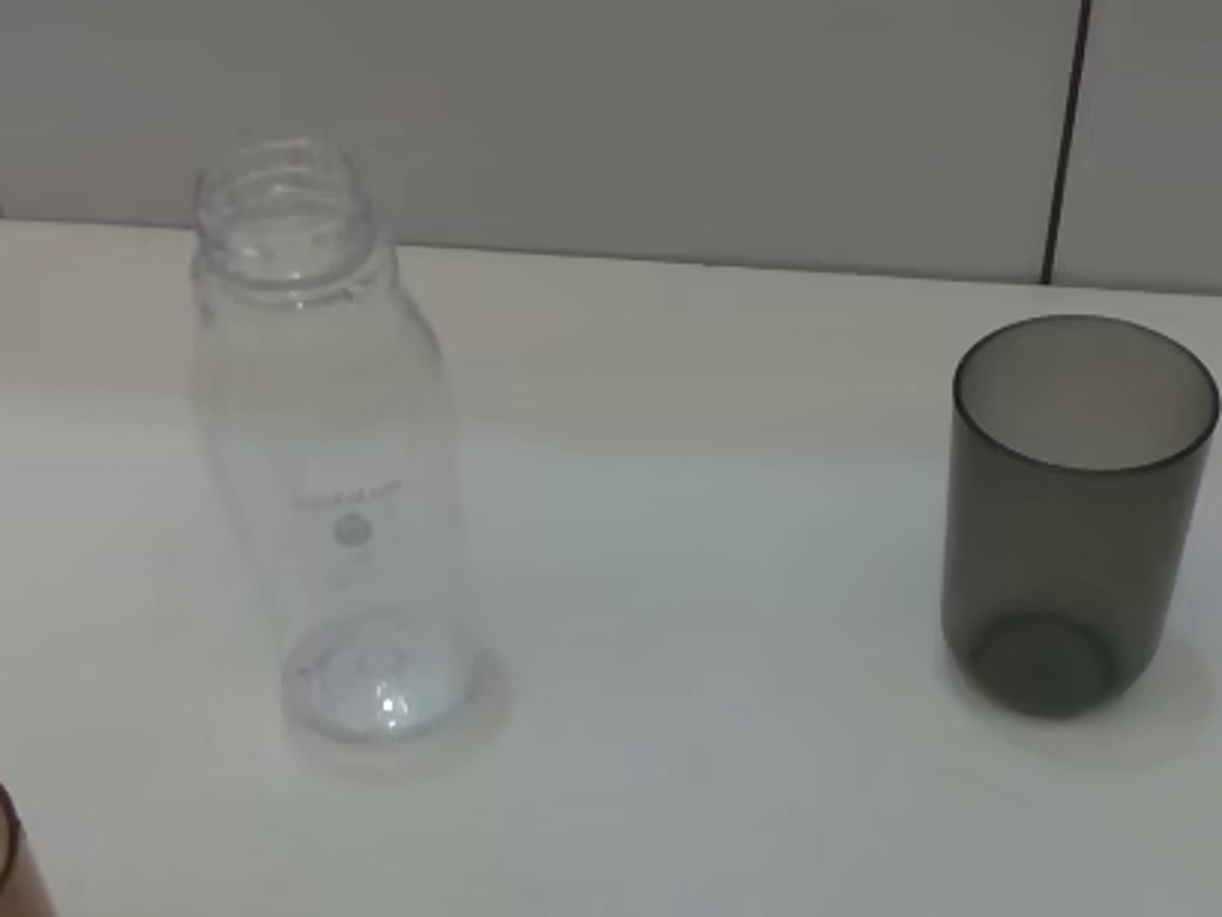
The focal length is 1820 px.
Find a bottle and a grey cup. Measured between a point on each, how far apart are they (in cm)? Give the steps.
Bottle: at (339, 457), depth: about 44.5 cm
Grey cup: at (1076, 510), depth: about 47.9 cm
Offset across the image: about 18.5 cm
Depth offset = 47.9 - 44.5 = 3.4 cm
Straight-line distance = sqrt(offset across the image^2 + depth offset^2) = sqrt(18.5^2 + 3.4^2) = 18.8 cm
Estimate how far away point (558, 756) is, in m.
0.520
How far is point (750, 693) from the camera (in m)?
0.539
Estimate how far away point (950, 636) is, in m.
0.544
